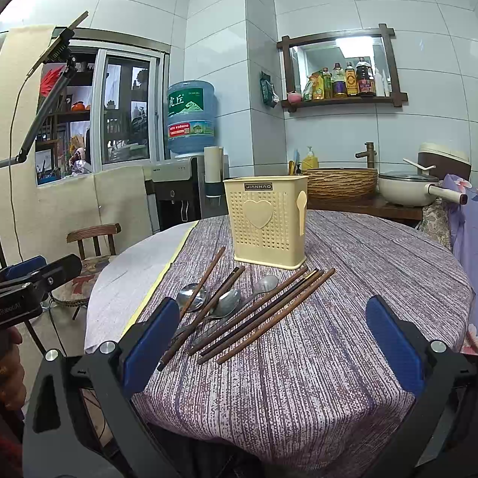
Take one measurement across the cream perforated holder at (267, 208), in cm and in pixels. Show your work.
Physical size ≈ 15.6 cm
Opposite edges: (265, 176), (265, 264)
Size in the image = 264 − 176 = 88 px
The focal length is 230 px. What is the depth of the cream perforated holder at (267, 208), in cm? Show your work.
Distance from the camera = focal length × physical size ÷ size in the image = 230 × 15.6 ÷ 88 = 40.8 cm
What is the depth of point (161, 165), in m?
1.033
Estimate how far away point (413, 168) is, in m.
1.099
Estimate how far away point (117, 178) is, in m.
0.939
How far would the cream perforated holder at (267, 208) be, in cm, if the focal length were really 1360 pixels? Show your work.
Distance from the camera = focal length × physical size ÷ size in the image = 1360 × 15.6 ÷ 88 = 241.1 cm
